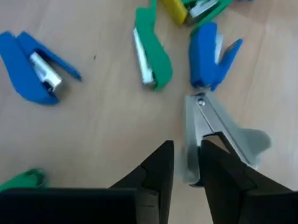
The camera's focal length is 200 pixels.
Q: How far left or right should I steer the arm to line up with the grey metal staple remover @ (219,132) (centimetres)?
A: Right by 2.0 centimetres
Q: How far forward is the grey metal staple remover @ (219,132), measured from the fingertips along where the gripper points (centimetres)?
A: 1.0 centimetres
